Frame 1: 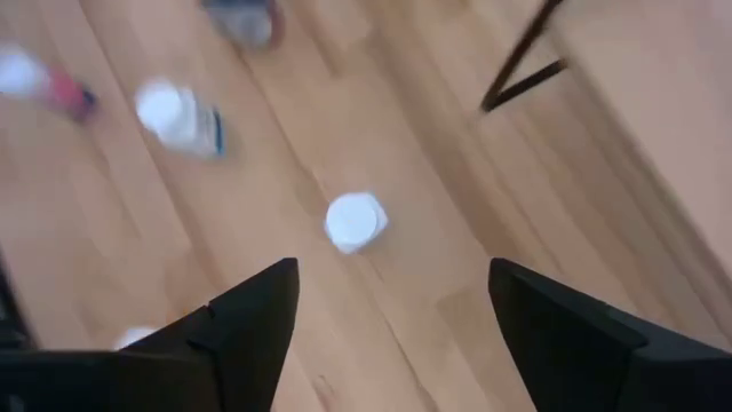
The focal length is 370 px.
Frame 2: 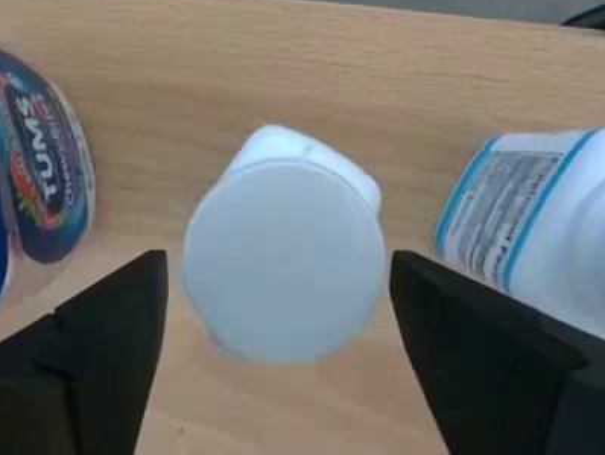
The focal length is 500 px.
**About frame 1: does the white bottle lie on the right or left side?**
left

